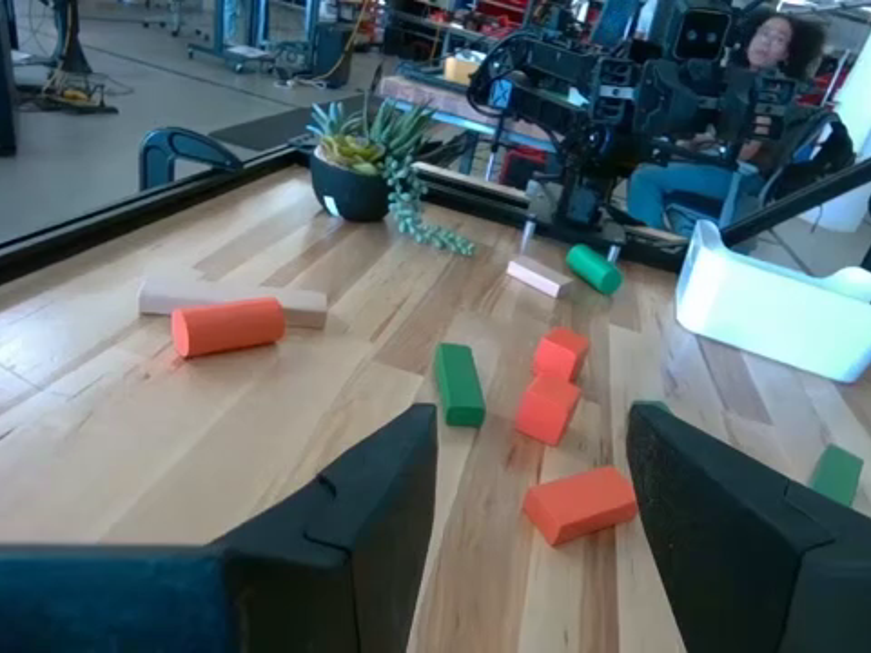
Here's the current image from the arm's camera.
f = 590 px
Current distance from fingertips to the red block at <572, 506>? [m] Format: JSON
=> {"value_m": 0.212}
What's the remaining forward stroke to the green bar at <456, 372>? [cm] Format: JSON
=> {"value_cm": 26.3}
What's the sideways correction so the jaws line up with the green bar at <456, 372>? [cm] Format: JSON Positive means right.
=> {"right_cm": -3.3}
